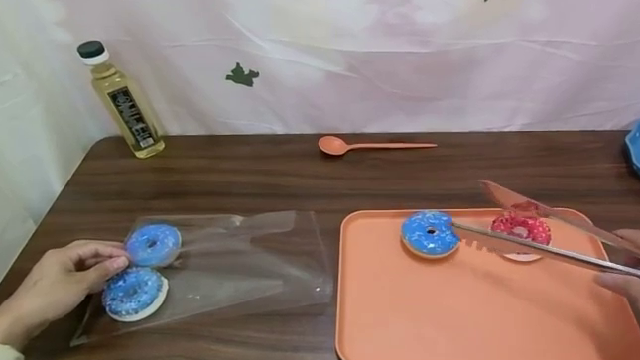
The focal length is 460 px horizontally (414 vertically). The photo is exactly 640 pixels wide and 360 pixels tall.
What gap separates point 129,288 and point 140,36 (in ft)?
1.195

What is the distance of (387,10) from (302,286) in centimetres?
38.0

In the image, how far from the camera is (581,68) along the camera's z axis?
0.609 metres

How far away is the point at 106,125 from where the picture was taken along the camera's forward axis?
78.9 centimetres

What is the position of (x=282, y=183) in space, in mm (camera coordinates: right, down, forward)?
(-53, 5, 656)

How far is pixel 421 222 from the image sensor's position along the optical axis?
0.540 m

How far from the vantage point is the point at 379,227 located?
22.36 inches

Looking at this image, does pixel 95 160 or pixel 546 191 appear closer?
pixel 546 191

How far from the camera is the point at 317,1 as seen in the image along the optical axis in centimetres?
54.2

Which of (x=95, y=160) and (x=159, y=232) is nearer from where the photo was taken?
(x=159, y=232)

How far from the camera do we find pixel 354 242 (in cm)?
56.0

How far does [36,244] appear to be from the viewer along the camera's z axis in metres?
0.618

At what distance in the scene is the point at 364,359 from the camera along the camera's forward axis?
1.518 feet

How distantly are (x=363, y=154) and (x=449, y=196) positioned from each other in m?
0.150

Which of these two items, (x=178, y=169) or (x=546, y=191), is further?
(x=178, y=169)

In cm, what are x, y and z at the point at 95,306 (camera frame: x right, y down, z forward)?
(-25.1, 15.8, 52.3)

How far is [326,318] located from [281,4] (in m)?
0.408

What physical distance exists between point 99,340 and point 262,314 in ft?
0.592

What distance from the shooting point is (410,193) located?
2.008 feet

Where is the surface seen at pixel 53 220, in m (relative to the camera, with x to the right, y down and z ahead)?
(-0.370, 0.062, 0.648)

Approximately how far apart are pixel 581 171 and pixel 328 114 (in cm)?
36.6
